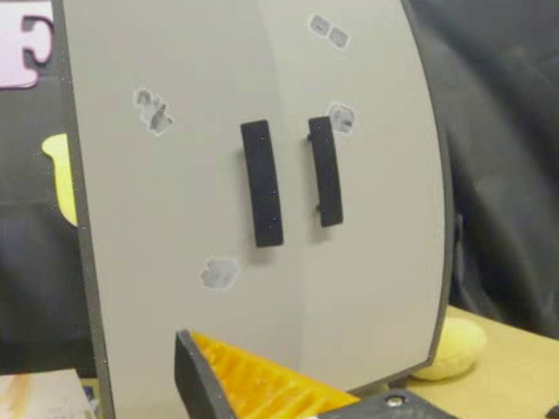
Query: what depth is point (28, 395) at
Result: 68.9 cm
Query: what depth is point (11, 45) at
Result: 94.7 cm
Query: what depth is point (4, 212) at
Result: 88.8 cm
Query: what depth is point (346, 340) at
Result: 62.0 cm
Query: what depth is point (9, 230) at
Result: 89.2 cm
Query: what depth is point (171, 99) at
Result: 52.9 cm
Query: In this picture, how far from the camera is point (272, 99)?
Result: 55.7 cm
